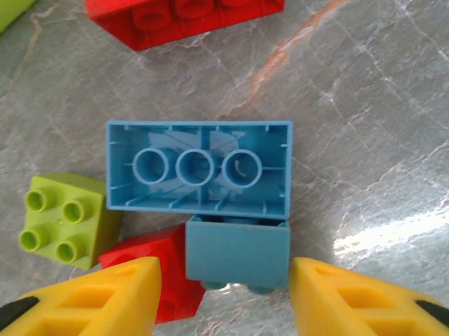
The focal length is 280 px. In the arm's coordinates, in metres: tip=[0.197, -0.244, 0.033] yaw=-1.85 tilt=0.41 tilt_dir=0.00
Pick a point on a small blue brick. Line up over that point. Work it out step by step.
Small blue brick: pixel (238, 250)
Where the gripper would land: (224, 270)
Offset right in the image ≈ 0.006 m
Offset up in the image ≈ 0.009 m
Image right, in the arm's axes = (cos(yaw), sin(yaw)) = (cos(-1.85), sin(-1.85)) = (-0.276, -0.961)
Image up, in the arm's axes = (-sin(yaw), cos(yaw)) = (0.961, -0.276)
Move = offset right × image right + offset up × image up = 0.006 × (-0.276, -0.961) + 0.009 × (0.961, -0.276) = (0.007, -0.008) m
New position = tip + move = (0.197, -0.244) + (0.007, -0.008) = (0.204, -0.252) m
Distance to move = √(0.007² + (-0.008)²) = 0.011 m
Already lined up (within 0.02 m)? 0.011 < 0.02, so yes
